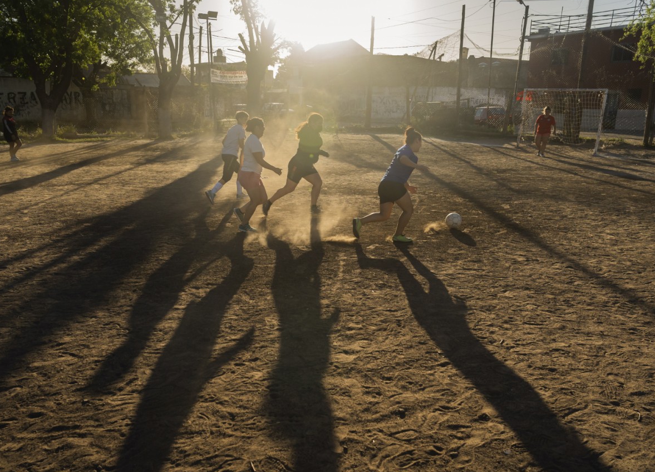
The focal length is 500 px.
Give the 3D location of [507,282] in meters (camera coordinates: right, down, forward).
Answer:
(2.02, 0.52, 5.65)

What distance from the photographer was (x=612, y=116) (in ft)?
118

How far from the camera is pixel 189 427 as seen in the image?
3020 millimetres

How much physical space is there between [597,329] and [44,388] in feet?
14.6

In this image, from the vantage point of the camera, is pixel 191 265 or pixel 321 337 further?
pixel 191 265

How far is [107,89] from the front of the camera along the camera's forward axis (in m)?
34.0

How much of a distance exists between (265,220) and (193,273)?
2.89m

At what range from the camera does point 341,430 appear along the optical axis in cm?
301

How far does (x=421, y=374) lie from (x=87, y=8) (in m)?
25.4

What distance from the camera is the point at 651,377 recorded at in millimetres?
3639

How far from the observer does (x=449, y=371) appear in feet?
12.1

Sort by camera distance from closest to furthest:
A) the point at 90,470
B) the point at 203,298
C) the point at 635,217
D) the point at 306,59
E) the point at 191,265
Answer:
the point at 90,470 < the point at 203,298 < the point at 191,265 < the point at 635,217 < the point at 306,59

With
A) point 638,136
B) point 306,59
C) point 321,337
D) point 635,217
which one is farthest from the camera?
point 306,59

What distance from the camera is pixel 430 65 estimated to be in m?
39.3

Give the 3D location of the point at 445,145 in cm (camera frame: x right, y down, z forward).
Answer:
(537, -413, 2286)

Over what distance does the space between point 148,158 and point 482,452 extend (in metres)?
16.3

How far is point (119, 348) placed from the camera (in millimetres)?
3992

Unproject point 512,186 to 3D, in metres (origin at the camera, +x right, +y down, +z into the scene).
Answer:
(4.49, -1.20, 12.21)

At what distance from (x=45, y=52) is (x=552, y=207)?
22144 mm

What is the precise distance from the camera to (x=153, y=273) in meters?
5.80

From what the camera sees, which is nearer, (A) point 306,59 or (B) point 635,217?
(B) point 635,217

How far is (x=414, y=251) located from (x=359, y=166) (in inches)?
353

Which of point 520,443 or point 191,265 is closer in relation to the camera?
point 520,443
